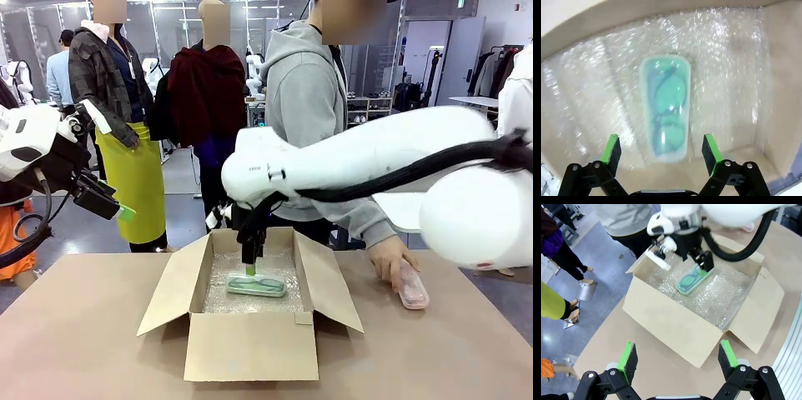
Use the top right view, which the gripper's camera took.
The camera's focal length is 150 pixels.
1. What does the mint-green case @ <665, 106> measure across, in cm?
My estimate is 6.5cm.
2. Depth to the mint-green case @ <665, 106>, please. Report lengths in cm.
Roughly 19.2cm.
